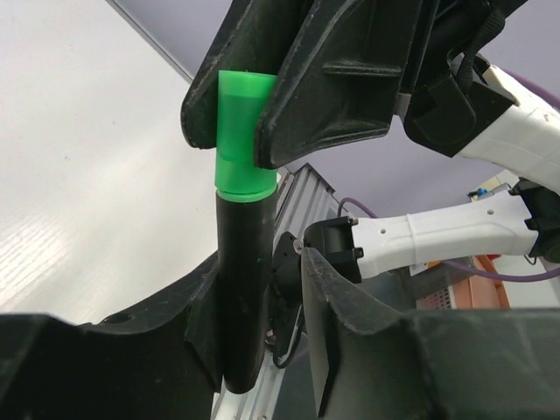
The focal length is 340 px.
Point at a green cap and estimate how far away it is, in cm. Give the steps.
Position in the image: (244, 131)
Edge pixels: (245, 72), (245, 202)
Span in the image = 202 - 72 = 130 px
Real span ≈ 3.4 cm
Depth = focal length · real span / span in the image = 340 · 3.4 / 130 = 8.9 cm
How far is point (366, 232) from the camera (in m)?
0.42
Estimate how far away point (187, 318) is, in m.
0.08
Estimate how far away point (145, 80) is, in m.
0.52
